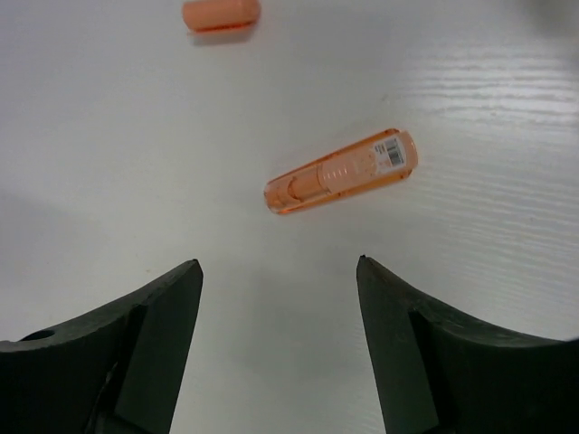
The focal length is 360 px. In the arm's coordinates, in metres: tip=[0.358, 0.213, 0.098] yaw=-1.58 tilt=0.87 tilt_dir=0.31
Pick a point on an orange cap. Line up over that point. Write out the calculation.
Orange cap: at (204, 15)
Where the gripper would land: (323, 244)
Gap right in the image ≈ -0.060 m
Gap up in the image ≈ 0.131 m
Image right, in the arm's axes = (cos(yaw), sin(yaw)) = (cos(-1.58), sin(-1.58)) = (-0.009, -1.000)
Image up, in the arm's axes = (-sin(yaw), cos(yaw)) = (1.000, -0.009)
Move = gap right * image right + gap up * image up = -0.060 * (-0.009, -1.000) + 0.131 * (1.000, -0.009) = (0.132, 0.059) m
Target = tip + move = (0.358, 0.213) + (0.132, 0.059) = (0.490, 0.272) m
Length of the move = sqrt(0.132^2 + 0.059^2) = 0.145 m
Lined up to begin with (within 0.02 m)? 0.145 >= 0.02, so no
